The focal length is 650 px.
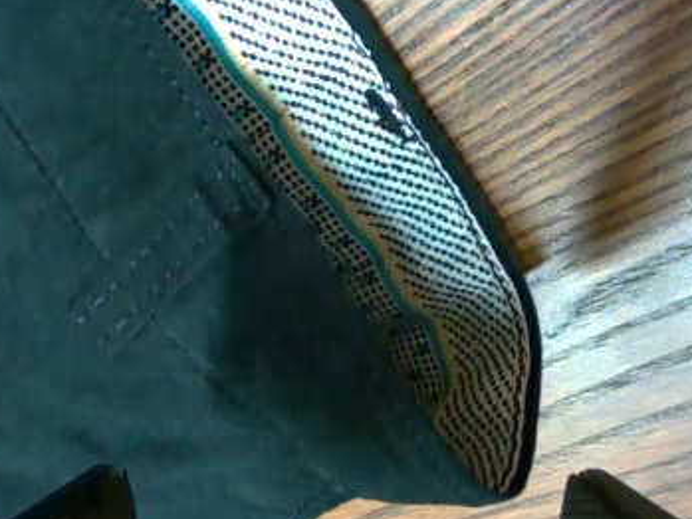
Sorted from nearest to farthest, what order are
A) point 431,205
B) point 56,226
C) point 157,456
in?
point 431,205, point 56,226, point 157,456

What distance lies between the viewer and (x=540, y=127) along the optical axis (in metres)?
0.102

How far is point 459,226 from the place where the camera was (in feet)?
0.370

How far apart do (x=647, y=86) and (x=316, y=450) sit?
0.099 m

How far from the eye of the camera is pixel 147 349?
0.468 ft

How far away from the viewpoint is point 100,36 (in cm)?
11.2

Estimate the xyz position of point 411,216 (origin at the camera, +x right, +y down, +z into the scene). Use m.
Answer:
(0.012, -0.008, 0.114)

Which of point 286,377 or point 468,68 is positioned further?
point 286,377

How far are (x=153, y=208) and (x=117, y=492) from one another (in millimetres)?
56

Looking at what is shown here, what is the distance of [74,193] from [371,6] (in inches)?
2.78

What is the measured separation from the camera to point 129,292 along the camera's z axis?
0.137 meters

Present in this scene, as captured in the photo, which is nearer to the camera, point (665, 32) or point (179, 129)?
point (665, 32)

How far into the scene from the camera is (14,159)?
12.9 cm

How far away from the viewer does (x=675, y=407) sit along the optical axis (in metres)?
0.124

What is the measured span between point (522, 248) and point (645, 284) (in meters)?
0.022

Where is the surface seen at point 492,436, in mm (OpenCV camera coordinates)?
(30, 36, 130)

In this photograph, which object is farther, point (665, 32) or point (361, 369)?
point (361, 369)

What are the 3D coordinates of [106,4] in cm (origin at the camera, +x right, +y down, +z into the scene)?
(-4.1, -4.3, 10.9)

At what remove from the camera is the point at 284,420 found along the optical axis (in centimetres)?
14.2

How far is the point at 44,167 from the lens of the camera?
0.128 m

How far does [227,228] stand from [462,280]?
1.80 inches

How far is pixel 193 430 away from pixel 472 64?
101mm

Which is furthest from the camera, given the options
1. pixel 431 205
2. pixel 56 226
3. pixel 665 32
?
pixel 56 226
